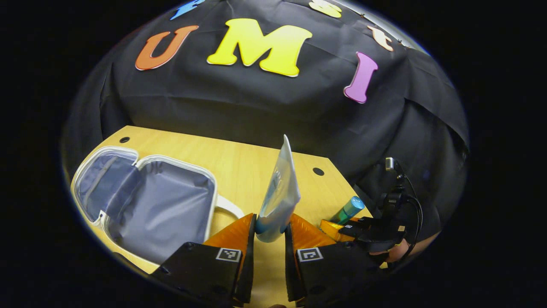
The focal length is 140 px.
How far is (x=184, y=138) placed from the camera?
44.4 centimetres

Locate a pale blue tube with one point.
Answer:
[279,192]

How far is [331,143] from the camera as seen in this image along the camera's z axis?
60.6 centimetres

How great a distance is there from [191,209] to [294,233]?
0.24 meters

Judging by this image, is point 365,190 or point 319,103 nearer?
point 319,103

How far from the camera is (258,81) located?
15.62 inches

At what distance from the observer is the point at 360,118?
534 mm

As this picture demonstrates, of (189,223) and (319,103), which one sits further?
(319,103)

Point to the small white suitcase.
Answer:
[149, 205]

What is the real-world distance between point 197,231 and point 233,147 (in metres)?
0.37

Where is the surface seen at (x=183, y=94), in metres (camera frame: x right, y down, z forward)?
(-0.332, -0.255, 0.372)

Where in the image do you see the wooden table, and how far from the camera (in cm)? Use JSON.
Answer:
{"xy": [239, 167], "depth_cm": 40.9}

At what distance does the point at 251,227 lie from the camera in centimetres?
10.3

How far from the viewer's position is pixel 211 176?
10.73 inches

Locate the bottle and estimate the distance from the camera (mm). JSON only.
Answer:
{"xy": [348, 209], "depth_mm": 212}

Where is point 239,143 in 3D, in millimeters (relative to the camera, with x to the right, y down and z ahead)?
(-135, -52, 530)

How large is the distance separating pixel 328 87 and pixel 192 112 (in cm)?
53.4

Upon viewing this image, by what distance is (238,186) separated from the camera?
33.7cm

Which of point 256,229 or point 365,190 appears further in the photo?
point 365,190

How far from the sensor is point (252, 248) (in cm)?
7.1

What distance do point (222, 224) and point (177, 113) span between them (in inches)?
18.83
